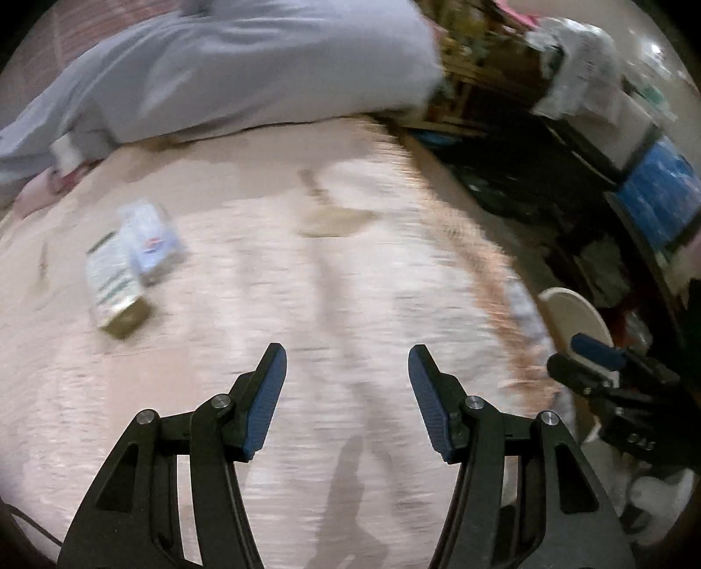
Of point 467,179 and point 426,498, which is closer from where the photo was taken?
point 426,498

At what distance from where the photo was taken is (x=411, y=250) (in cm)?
23.7

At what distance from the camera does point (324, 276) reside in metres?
0.22

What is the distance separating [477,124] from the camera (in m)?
0.95

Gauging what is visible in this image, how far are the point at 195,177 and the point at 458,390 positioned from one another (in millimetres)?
335

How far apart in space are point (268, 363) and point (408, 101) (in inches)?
13.10

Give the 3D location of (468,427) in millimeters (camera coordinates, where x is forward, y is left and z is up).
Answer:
(68, -37, -43)

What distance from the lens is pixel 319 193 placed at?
263 mm

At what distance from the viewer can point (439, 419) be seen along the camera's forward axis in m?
0.07

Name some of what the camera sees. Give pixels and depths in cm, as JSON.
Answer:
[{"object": "bed", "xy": [306, 306], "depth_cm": 20.8}]

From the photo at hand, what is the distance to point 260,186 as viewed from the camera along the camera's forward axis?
0.27 metres

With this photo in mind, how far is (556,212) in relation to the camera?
1022mm

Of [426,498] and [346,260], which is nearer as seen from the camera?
[426,498]

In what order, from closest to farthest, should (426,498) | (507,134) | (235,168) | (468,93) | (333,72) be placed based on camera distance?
1. (426,498)
2. (333,72)
3. (235,168)
4. (468,93)
5. (507,134)

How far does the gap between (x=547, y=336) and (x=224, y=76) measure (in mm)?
417

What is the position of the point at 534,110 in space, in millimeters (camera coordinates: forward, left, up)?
(657, -691, 644)

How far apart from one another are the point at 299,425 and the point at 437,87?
410 mm

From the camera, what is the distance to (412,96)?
270mm
